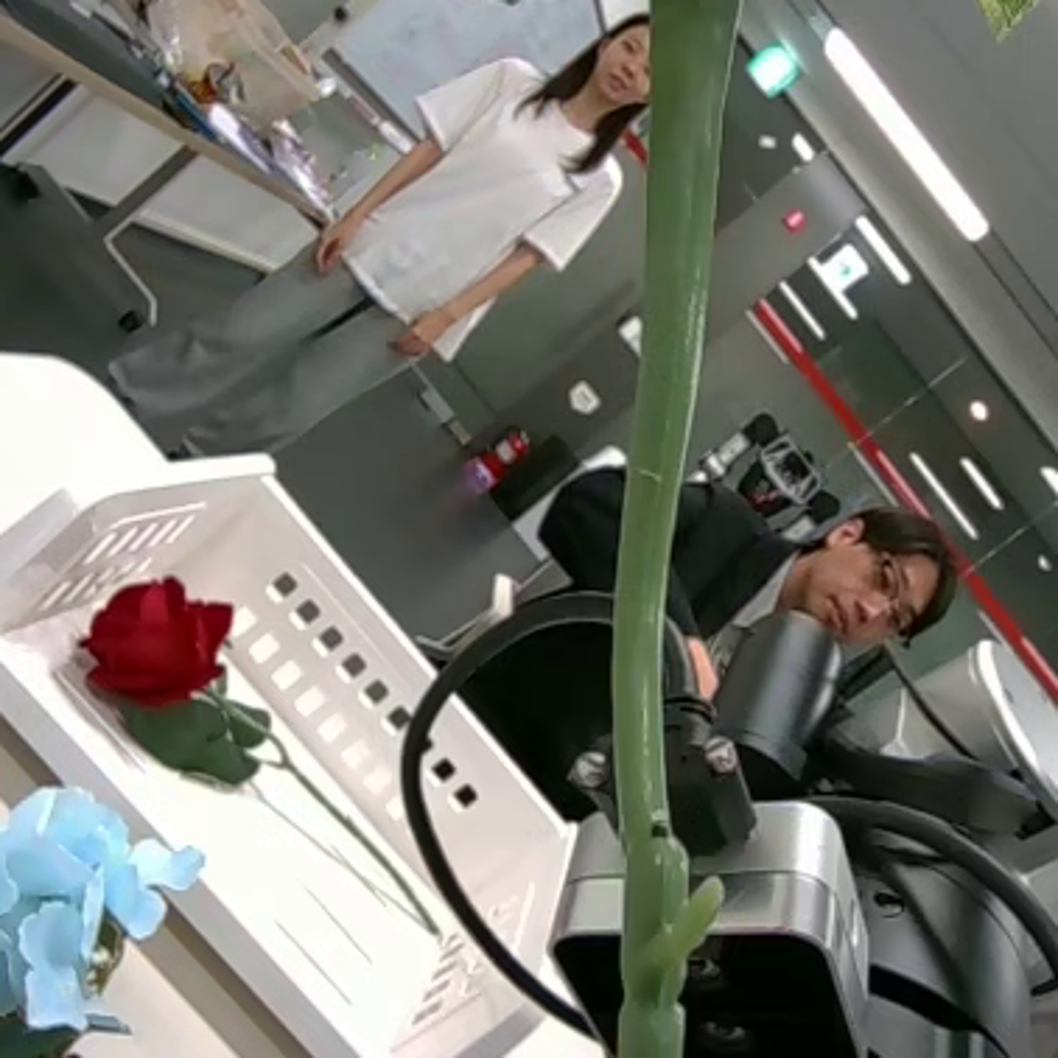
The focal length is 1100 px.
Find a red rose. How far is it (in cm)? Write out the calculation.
Location: (144, 642)
Edges: (99, 615), (219, 675)
Apparent span = √((219 − 99)² + (675 − 615)²) = 134 px
Real span ≈ 7.5 cm
Distance = focal length × real span ÷ apparent span = 1100 × 7.5 ÷ 134 = 61.6 cm
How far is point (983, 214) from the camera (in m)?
5.145
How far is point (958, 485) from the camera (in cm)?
544.2
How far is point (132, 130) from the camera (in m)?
3.304
